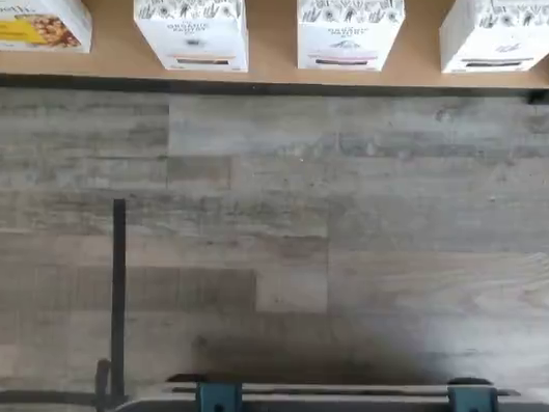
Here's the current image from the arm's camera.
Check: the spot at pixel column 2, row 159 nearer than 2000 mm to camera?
yep
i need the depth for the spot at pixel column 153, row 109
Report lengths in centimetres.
97.3 cm
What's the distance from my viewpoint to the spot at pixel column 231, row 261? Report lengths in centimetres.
94.1 cm
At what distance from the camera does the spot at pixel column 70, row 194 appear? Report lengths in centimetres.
96.0 cm
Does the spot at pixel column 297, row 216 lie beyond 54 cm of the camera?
yep
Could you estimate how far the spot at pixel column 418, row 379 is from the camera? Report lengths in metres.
0.911 m
